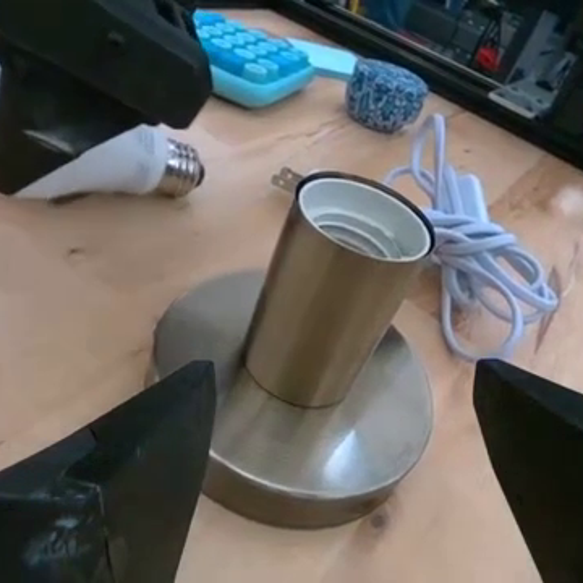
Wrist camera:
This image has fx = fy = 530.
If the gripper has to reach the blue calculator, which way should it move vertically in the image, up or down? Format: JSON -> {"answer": "up"}
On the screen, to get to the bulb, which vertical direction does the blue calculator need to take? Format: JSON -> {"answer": "down"}
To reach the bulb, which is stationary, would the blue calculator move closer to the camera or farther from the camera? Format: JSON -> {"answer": "closer"}
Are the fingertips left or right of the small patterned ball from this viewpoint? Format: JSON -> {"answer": "left"}
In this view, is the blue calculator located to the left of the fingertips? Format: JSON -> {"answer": true}
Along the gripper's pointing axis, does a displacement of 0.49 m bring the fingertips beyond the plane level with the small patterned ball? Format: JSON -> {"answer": true}
